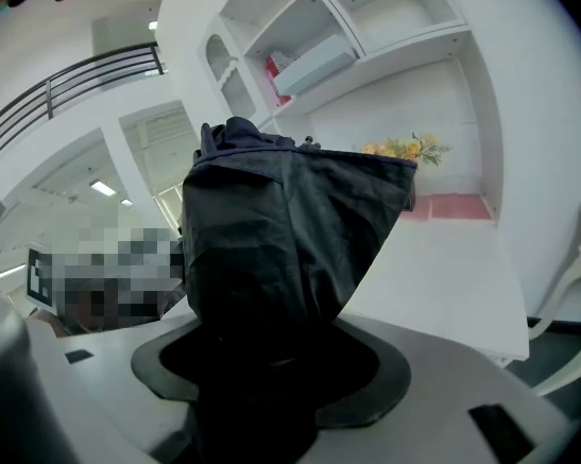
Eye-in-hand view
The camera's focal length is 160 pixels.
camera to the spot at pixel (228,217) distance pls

about 76 mm

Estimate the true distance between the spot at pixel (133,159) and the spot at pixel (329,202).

about 2005 mm

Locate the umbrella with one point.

(285,244)

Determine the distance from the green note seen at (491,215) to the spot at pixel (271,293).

This image doesn't seem to have a green note in it.

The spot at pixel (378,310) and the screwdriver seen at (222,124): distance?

The camera can't see the screwdriver from here.

